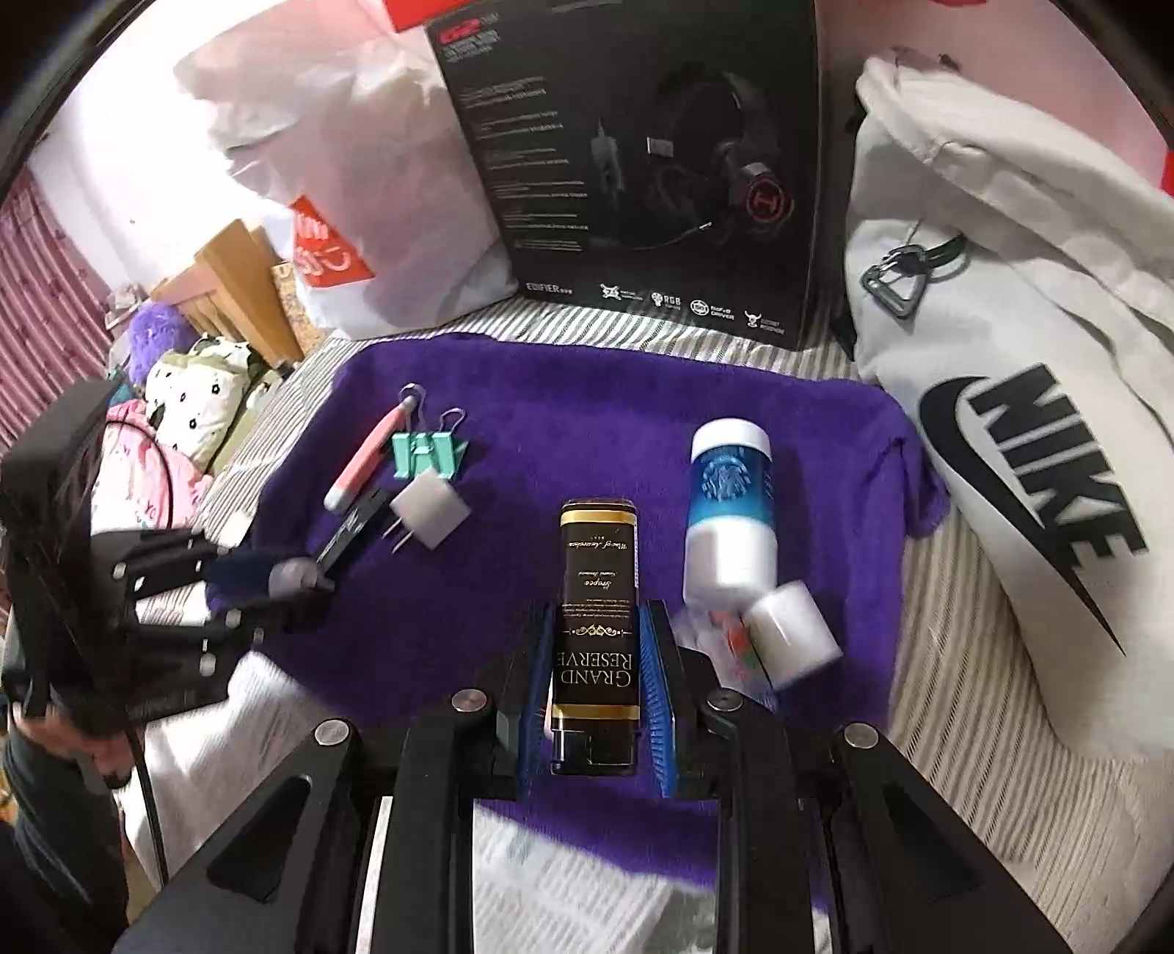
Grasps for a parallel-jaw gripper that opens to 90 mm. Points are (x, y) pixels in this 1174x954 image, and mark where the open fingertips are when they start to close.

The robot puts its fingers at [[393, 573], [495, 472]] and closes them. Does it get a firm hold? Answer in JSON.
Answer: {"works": true}

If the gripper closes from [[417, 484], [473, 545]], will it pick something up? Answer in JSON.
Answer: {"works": true}

